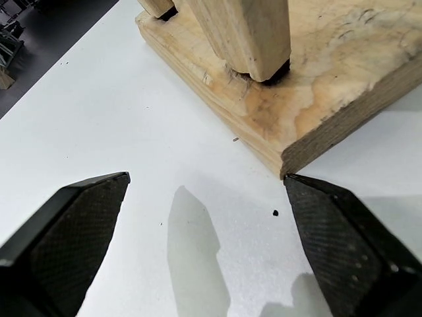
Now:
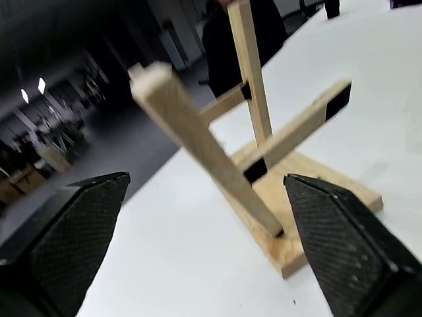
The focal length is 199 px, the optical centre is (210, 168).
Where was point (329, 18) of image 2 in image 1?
out of view
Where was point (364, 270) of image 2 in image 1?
on the gripper
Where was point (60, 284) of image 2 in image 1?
on the gripper
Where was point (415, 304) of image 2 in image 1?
on the gripper
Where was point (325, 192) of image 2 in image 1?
on the gripper
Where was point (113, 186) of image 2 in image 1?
on the gripper
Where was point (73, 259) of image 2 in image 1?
on the gripper
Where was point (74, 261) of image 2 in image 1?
on the gripper
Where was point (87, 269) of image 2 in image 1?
on the gripper
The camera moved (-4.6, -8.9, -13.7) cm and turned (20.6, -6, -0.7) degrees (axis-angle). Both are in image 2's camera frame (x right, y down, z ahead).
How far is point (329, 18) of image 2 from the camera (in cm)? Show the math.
Match in image 1: out of view, so can't triangulate
Depth by eye ≈ 82.6 cm
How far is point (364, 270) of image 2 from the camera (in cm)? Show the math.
Match in image 1: it moves with the camera, so can't triangulate
Depth by eye ≈ 7.0 cm
